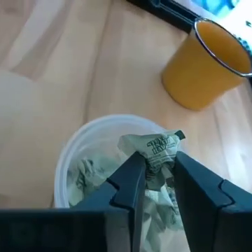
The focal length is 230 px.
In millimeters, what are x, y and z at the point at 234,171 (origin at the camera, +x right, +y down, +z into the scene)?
(159, 67, 322)

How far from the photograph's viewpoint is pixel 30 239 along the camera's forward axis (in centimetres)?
3.8

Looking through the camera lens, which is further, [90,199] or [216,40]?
[216,40]

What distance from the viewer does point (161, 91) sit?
347 mm

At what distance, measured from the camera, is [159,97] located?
33.8 cm

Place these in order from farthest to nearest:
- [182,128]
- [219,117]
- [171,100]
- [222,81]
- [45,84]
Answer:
[219,117]
[171,100]
[182,128]
[222,81]
[45,84]

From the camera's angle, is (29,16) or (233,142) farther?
(233,142)

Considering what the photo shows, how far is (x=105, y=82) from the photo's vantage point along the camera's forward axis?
1.001ft

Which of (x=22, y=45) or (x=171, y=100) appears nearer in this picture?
(x=22, y=45)

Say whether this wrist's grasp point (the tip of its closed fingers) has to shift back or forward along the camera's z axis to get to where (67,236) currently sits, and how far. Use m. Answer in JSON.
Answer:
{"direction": "back", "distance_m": 0.071}

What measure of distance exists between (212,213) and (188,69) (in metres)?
0.275

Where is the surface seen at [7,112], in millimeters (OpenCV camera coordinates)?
(-114, -13, 227)

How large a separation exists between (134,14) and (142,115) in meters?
0.241

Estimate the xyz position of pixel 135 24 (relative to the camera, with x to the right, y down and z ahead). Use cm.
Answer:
(1.8, -18.6, 41.7)

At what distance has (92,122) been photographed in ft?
0.514

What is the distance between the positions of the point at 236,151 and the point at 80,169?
0.285 meters

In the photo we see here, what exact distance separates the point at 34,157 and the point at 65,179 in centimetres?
9.9

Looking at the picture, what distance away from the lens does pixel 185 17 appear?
502 mm

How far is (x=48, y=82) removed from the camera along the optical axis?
265 millimetres

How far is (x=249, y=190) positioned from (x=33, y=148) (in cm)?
28.9

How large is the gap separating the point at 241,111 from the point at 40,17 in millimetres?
373

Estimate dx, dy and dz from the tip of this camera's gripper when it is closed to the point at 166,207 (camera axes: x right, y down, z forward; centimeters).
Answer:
(0.6, 3.2, 3.0)

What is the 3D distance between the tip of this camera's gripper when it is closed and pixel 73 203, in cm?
6.6

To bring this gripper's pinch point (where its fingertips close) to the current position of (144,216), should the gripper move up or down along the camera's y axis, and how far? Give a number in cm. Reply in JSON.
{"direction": "down", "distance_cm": 3.7}

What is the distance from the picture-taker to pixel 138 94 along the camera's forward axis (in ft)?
1.055

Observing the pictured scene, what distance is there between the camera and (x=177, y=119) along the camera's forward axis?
1.077ft

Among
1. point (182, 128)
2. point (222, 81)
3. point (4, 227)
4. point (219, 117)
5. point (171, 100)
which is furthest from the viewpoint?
point (219, 117)
